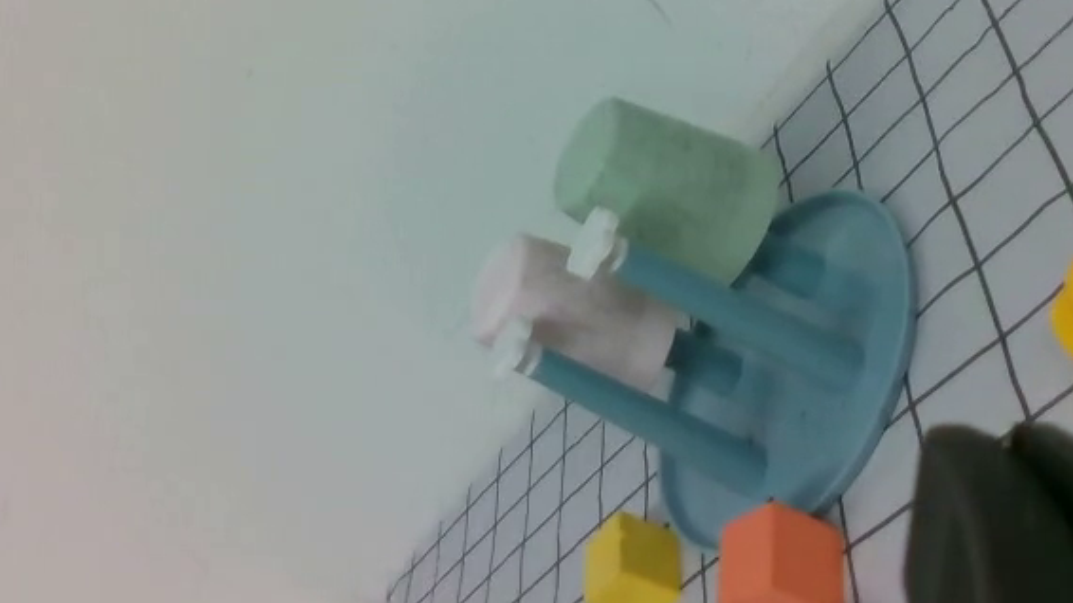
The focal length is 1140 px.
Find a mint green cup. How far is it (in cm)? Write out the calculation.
Position in the image: (692, 196)
Endpoints: (567, 142), (766, 226)
Apparent size = √((766 − 567)² + (226 − 142)²) = 216 px
True size ≈ 8.1 cm
Distance = focal length × true size / apparent size = 1140 × 8.1 / 216 = 42.8 cm
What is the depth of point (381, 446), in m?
0.68
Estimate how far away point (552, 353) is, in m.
0.42
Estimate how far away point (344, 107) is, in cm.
54.9
